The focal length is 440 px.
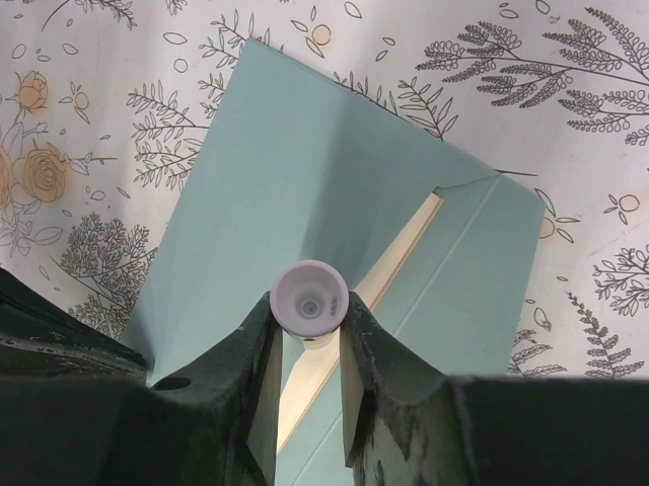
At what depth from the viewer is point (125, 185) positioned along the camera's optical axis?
7.93 inches

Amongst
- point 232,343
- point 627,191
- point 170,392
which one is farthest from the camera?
point 627,191

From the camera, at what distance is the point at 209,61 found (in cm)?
18.0

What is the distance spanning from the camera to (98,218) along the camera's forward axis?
20.9 cm

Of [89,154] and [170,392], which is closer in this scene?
[170,392]

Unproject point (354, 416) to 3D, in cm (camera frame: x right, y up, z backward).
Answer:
(0.7, -4.0, -10.0)

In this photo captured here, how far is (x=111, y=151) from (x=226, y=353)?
0.492 ft

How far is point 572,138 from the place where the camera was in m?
0.150

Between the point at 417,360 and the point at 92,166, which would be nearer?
the point at 417,360

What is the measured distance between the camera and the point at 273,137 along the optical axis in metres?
0.178

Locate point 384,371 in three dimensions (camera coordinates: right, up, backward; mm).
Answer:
(11, -24, -81)

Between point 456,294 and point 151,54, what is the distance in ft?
0.531

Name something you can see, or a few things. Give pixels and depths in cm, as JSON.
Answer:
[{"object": "glue stick", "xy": [309, 294], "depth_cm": 11.2}, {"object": "letter", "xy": [397, 254], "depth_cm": 17.1}, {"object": "envelope", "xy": [285, 193], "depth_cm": 18.0}]

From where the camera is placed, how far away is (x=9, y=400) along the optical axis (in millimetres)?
32

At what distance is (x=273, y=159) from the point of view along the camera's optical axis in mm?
179

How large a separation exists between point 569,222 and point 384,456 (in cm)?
12.8

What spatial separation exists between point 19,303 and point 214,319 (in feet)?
0.251

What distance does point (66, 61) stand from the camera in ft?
0.654
